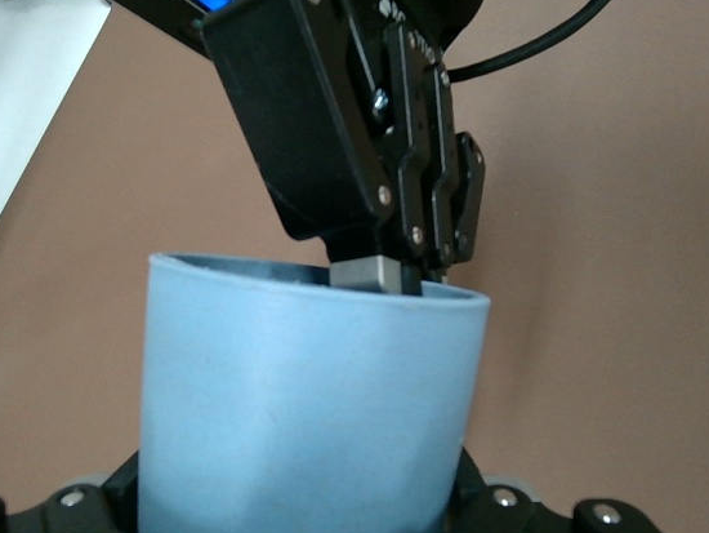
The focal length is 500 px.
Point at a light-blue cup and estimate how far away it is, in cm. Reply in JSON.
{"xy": [306, 403], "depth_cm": 9.2}
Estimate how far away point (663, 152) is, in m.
0.40
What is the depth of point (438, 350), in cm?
9.9
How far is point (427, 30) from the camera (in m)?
0.18
